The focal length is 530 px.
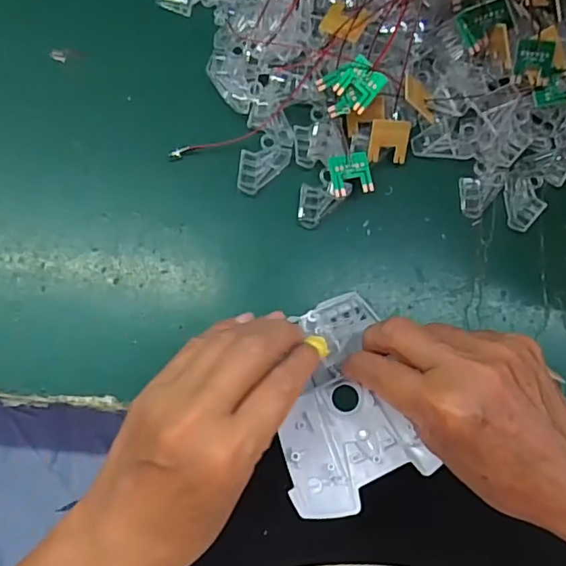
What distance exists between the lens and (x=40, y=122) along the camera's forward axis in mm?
335

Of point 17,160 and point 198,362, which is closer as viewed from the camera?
point 198,362

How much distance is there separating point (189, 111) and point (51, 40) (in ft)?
0.329

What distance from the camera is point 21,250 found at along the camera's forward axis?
0.323m

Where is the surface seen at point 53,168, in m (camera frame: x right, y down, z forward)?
(-0.141, -0.071, 0.331)

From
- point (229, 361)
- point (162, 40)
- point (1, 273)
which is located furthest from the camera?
point (162, 40)

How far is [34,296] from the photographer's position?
12.50 inches

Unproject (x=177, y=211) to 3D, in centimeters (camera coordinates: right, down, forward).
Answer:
(-6.5, -4.4, 33.3)

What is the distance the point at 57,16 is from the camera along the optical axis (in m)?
0.348

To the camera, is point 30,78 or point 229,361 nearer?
point 229,361

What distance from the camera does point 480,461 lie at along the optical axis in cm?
23.6

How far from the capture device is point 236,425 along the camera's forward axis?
0.224 m

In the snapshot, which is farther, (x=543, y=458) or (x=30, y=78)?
(x=30, y=78)

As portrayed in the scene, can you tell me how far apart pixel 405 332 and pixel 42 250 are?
0.218 m

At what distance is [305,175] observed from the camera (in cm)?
33.7

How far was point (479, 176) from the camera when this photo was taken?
346 millimetres

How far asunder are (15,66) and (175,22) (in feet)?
0.343

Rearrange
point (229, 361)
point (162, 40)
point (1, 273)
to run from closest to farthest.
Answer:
point (229, 361) < point (1, 273) < point (162, 40)

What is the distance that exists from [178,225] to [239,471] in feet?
0.544

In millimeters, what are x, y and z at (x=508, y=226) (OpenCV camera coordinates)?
(145, -36, 340)

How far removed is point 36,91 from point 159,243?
12.5 centimetres

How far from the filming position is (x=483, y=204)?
1.127ft

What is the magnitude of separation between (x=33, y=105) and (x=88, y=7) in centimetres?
7.6
